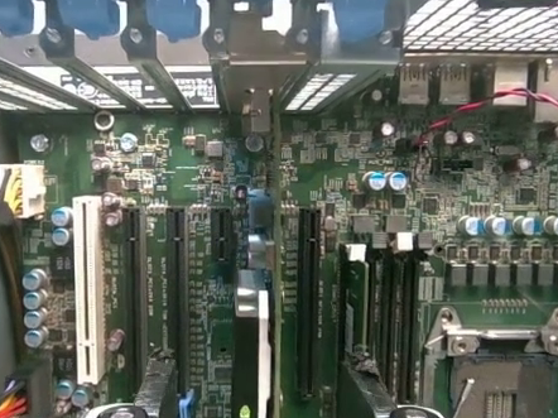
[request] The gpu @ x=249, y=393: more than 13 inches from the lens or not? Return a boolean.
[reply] False
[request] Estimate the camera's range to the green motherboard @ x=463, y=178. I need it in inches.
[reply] 9.5
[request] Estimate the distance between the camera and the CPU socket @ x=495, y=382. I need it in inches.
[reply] 9.8
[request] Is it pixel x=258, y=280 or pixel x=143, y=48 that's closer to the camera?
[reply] pixel x=143, y=48
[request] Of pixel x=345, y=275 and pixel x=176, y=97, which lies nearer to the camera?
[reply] pixel x=176, y=97
